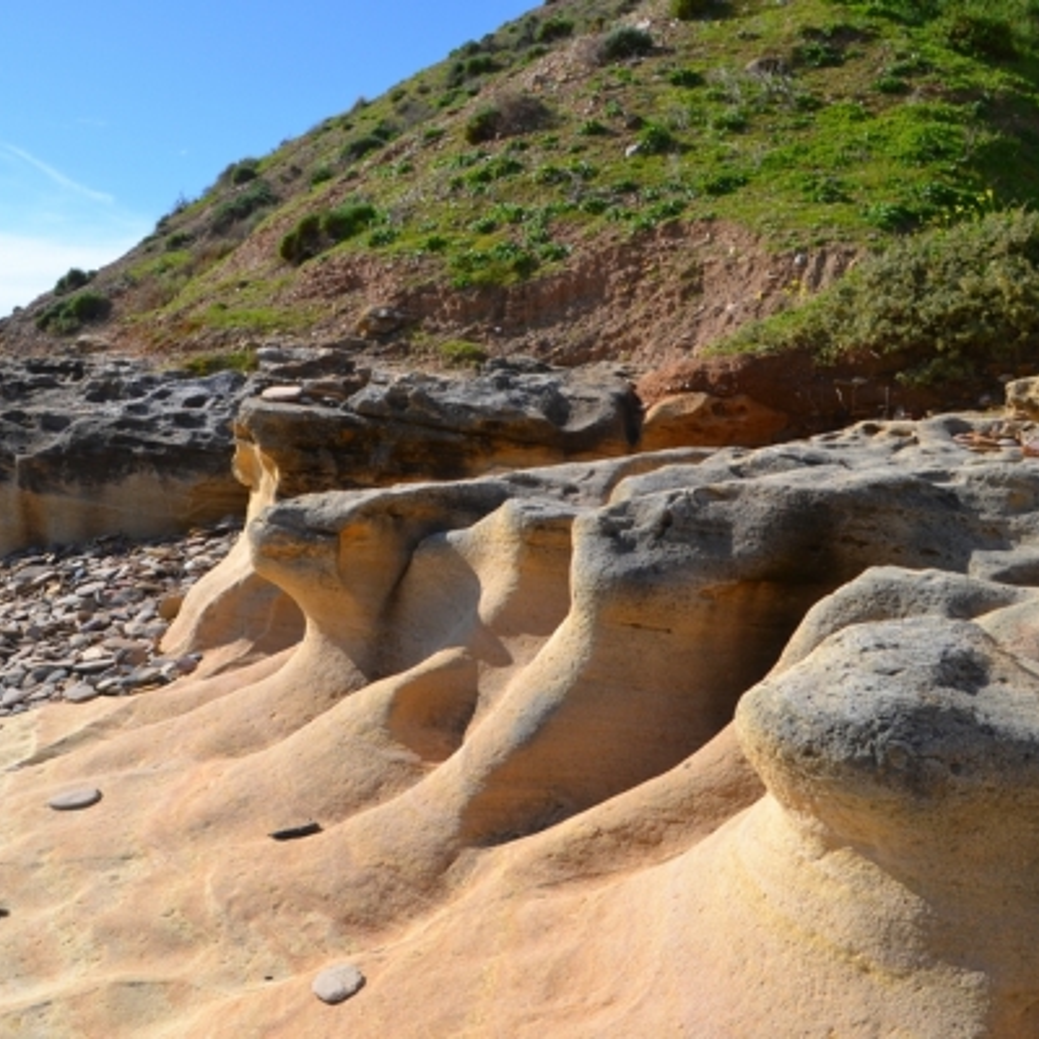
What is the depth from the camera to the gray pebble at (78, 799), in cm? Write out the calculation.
Edges: (48, 806), (103, 794)
Real size across the view ≈ 20.4 cm
Apparent size = √((103 - 48)² + (806 - 794)²) = 56 px
Focal length ≈ 1270 px
Distance from the camera = focal length · real size / apparent size = 1270 · 20.4 / 56 = 462.6 cm
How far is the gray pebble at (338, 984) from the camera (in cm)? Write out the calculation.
Edges: (315, 997), (360, 968)
Real size across the view ≈ 12.8 cm
Apparent size = √((360 - 315)² + (997 - 968)²) = 54 px
Distance from the camera = focal length · real size / apparent size = 1270 · 12.8 / 54 = 301.0 cm
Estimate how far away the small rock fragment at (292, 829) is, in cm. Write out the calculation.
Edges: (268, 838), (322, 825)
Real size across the view ≈ 16.6 cm
Apparent size = √((322 - 268)² + (838 - 825)²) = 56 px
Distance from the camera = focal length · real size / apparent size = 1270 · 16.6 / 56 = 376.5 cm
